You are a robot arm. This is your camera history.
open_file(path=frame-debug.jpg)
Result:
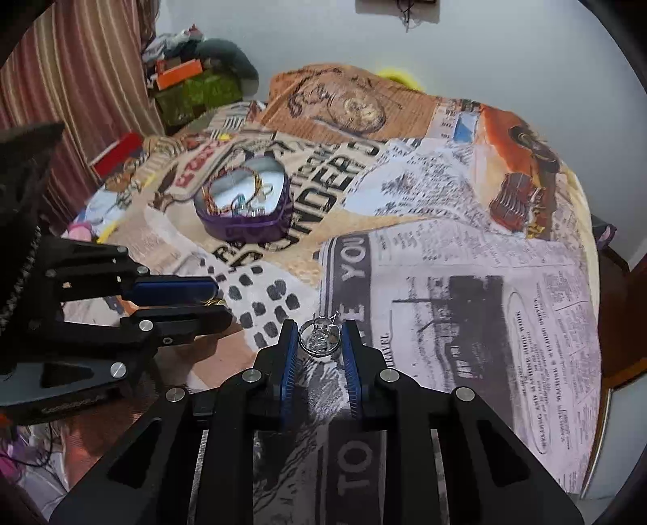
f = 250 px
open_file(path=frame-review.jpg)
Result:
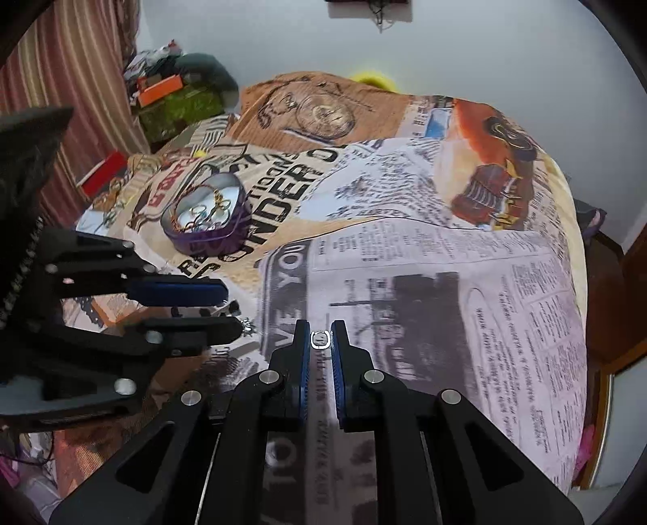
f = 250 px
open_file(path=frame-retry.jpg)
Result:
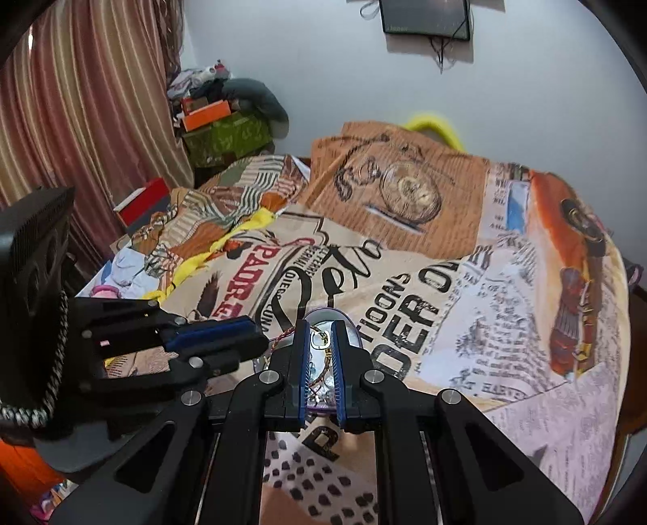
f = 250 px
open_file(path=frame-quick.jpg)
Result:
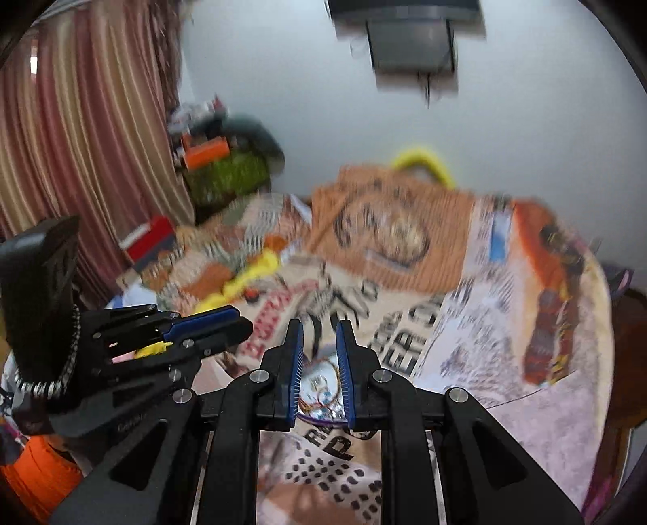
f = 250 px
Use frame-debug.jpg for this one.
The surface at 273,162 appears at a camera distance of 25.5 cm.
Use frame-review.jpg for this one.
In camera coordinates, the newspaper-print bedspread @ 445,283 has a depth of 16.6 cm.
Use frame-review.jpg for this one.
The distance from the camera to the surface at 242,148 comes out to 48.2 cm.
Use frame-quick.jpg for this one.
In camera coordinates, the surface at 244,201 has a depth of 113.9 cm.
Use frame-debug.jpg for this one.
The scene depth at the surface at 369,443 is 9.3 cm.
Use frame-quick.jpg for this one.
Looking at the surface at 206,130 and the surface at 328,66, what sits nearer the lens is the surface at 328,66.
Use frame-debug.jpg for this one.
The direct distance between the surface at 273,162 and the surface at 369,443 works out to 26.4 cm.
